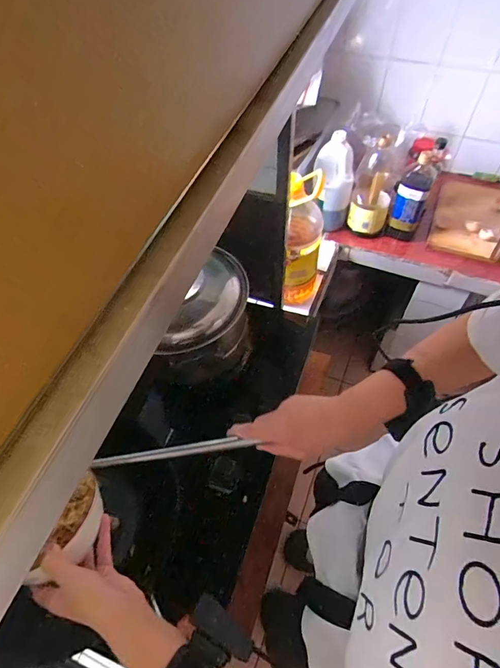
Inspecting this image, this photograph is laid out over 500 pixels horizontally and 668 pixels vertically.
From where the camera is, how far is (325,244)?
116.6 cm

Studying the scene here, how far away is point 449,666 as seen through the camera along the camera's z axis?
8.74 inches

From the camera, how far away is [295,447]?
1.515 ft

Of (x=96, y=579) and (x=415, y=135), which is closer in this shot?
(x=96, y=579)

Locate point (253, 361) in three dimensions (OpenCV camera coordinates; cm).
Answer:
(0.8, 6.5, 94.2)

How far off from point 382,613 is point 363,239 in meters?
1.033

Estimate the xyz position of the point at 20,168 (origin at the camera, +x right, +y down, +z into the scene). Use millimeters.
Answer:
(-414, -299, 718)

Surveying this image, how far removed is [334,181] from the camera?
1.068 meters

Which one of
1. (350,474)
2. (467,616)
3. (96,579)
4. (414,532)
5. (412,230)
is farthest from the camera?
(412,230)

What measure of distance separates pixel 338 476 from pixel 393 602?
0.297 m

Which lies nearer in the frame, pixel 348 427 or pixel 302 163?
pixel 348 427

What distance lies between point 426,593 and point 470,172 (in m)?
1.314

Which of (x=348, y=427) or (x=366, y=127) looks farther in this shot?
(x=366, y=127)

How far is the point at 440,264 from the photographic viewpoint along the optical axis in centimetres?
111.4

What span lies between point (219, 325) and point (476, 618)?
563mm

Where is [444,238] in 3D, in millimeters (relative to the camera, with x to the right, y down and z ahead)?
(555, -271, 1129)

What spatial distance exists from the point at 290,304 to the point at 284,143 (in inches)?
18.94

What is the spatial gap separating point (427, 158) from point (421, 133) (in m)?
0.263

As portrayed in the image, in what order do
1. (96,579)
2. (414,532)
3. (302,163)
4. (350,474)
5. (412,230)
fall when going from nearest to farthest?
1. (414,532)
2. (96,579)
3. (350,474)
4. (302,163)
5. (412,230)

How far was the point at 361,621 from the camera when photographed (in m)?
0.309

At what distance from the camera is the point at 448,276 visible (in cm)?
110.8

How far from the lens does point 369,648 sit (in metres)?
0.289

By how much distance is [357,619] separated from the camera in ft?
1.036
